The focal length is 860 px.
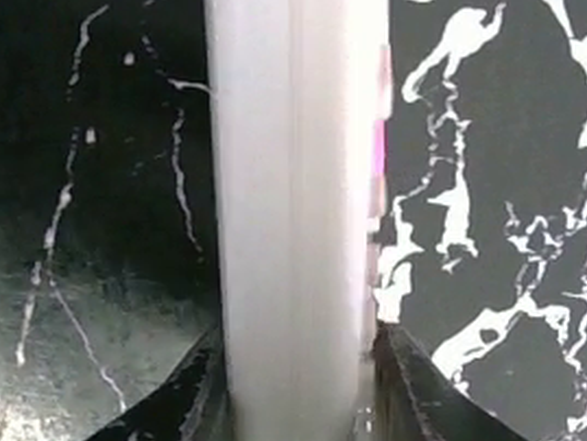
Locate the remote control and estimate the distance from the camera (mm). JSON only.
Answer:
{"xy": [293, 29], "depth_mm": 87}

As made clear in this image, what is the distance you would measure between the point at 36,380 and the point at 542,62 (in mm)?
111

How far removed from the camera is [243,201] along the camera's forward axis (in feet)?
0.32

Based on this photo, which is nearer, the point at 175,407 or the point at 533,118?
the point at 175,407

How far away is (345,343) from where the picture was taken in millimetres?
109

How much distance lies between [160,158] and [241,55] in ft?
0.16

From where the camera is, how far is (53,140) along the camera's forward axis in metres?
0.13

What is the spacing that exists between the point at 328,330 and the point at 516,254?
3.81 inches

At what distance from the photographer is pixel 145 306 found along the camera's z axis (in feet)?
0.49

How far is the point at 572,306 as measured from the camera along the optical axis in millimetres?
214

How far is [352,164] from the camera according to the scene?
0.312 feet

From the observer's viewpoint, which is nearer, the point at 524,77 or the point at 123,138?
the point at 123,138

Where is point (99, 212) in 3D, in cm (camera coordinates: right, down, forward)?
(-3.0, -0.1, 13.5)

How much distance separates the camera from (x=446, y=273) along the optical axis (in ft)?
0.60

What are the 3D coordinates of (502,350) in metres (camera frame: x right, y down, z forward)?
(0.052, 0.032, 0.208)

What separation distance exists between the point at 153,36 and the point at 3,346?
55 millimetres

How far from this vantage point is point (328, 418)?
11.4 cm

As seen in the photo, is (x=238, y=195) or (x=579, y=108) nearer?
(x=238, y=195)
